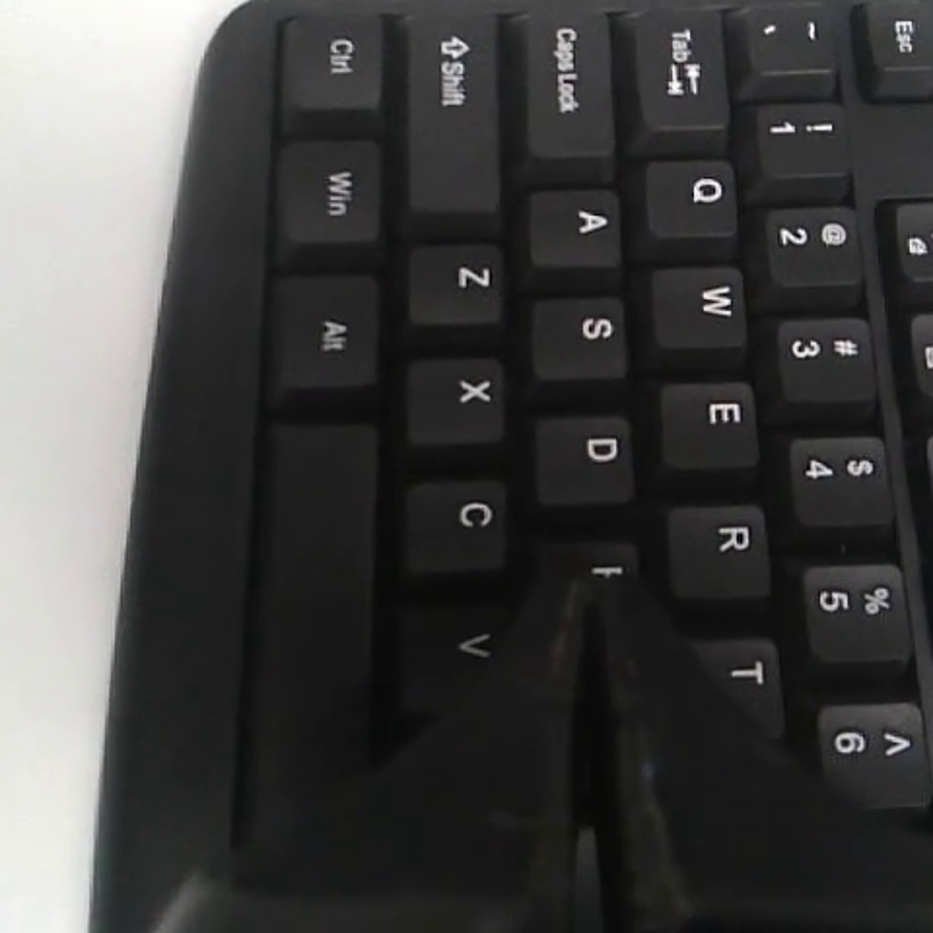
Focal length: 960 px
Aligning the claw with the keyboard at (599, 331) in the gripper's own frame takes 0.00 metres right and 0.04 metres up.
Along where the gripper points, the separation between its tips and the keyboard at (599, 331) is 0.04 metres.
